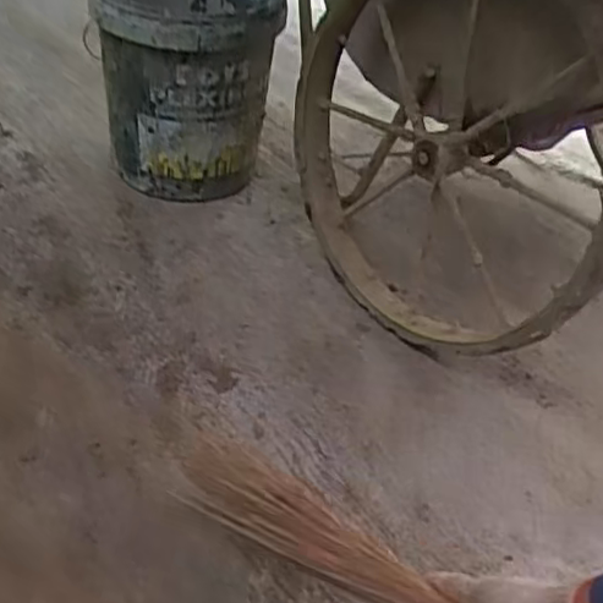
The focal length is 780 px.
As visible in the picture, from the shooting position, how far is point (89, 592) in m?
0.80

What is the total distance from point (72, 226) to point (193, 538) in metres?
0.61

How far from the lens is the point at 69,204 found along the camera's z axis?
1297 millimetres

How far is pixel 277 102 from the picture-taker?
65.28 inches

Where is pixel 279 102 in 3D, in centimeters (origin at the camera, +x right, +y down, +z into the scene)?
(-4.7, -41.4, 166.1)

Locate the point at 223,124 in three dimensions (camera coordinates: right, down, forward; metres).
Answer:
(-0.126, -0.284, 1.278)

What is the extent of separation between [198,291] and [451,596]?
0.68m

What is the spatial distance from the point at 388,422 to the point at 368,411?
30mm

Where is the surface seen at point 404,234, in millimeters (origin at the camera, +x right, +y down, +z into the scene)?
(163, -106, 1265)

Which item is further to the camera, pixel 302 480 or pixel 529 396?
pixel 529 396

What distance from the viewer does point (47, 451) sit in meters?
0.94

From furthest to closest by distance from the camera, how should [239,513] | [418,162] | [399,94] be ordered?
[399,94]
[418,162]
[239,513]

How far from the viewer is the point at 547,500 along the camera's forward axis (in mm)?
951

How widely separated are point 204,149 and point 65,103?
0.43 meters

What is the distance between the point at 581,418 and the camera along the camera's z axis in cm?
107.6

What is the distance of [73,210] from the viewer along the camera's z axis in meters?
1.29

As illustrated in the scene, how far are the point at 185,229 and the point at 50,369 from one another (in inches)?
13.76

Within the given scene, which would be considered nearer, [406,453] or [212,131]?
[406,453]

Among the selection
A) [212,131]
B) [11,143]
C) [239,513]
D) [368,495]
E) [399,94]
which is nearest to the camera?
[239,513]

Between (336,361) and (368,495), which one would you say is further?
(336,361)

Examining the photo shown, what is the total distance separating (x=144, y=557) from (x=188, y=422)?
198mm

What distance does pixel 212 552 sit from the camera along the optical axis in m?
0.85

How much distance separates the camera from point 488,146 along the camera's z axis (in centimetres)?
103.5
